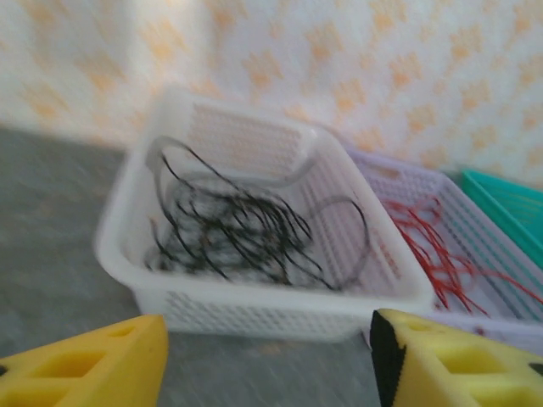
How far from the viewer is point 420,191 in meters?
0.61

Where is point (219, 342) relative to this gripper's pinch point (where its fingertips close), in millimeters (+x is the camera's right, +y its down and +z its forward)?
(-44, 88, 201)

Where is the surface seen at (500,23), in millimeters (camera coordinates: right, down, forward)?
(346, -269, 492)

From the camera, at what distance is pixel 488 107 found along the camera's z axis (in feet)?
1.88

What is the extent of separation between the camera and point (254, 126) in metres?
0.50

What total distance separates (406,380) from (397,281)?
9.78 inches

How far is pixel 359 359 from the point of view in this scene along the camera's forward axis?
1.073 ft

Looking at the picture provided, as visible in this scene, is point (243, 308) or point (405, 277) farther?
point (405, 277)

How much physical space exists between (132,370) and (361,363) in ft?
1.00

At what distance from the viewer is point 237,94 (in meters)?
0.50

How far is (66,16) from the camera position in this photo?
413mm

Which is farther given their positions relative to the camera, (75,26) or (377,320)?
(75,26)

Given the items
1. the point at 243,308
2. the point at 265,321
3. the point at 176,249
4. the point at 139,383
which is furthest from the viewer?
the point at 176,249

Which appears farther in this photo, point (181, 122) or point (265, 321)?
point (181, 122)

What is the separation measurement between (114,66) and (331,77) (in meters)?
0.31

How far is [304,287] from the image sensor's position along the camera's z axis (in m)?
0.36

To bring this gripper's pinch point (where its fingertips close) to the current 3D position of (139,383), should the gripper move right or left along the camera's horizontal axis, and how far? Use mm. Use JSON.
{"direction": "left", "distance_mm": 29}

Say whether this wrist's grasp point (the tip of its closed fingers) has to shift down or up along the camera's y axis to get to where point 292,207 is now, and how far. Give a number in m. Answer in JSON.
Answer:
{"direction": "up", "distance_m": 0.030}

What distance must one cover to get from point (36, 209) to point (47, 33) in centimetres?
23.6

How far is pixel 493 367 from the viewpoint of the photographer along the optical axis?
0.06 m

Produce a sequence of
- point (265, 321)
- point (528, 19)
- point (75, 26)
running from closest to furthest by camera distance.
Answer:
point (265, 321) < point (75, 26) < point (528, 19)

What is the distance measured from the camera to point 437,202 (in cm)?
61.2

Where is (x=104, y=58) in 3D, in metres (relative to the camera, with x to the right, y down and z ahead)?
(-0.219, -0.197, 0.446)

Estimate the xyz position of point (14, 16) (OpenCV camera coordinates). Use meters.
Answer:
(-0.310, -0.230, 0.407)

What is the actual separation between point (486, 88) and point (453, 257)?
288 millimetres

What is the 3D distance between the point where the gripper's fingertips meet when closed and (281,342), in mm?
241

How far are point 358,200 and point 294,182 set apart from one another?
157 mm
